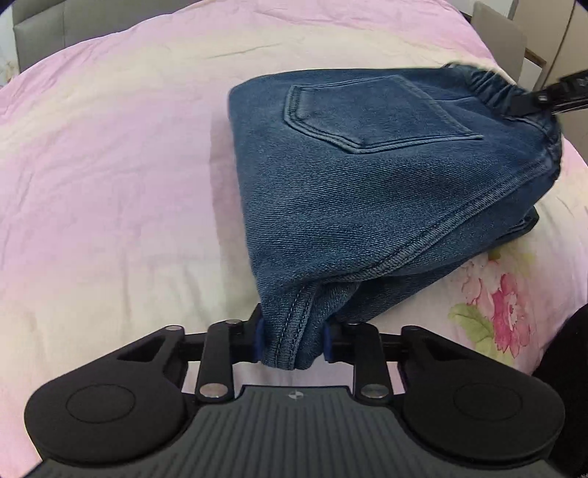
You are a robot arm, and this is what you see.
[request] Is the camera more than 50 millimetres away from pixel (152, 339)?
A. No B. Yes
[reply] B
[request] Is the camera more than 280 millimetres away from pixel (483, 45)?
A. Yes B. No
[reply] A
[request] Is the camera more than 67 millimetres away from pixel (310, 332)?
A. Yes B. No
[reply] A
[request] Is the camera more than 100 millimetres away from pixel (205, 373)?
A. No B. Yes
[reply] A
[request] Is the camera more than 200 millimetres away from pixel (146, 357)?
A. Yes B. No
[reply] B
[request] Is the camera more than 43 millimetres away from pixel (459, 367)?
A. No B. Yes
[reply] B
